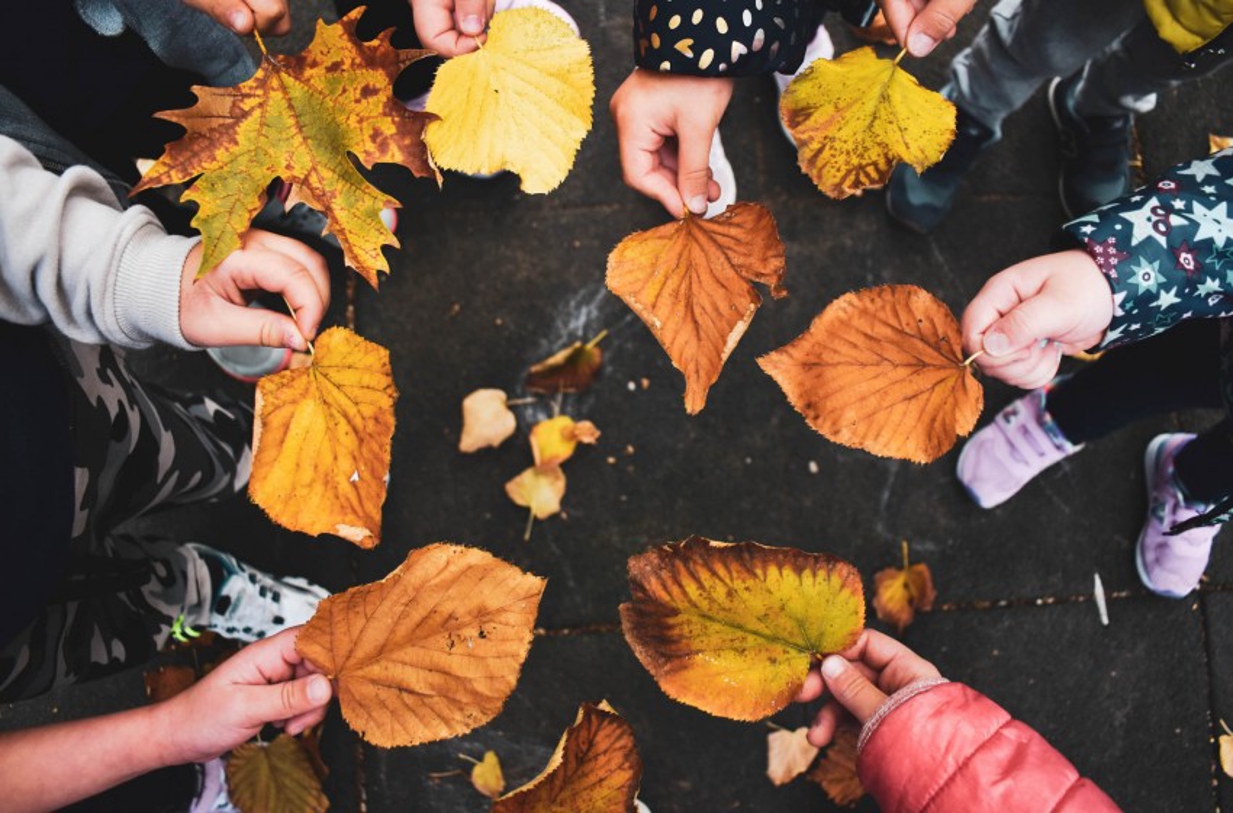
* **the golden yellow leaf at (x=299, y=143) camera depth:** 64.6 cm
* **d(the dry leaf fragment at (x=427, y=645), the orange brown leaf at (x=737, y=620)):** 19.3 cm
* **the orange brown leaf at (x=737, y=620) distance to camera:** 69.4 cm
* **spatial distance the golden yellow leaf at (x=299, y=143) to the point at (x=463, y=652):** 31.9 cm
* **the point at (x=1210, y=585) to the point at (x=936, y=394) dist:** 46.6 cm
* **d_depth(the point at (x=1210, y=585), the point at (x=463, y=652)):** 30.6 cm
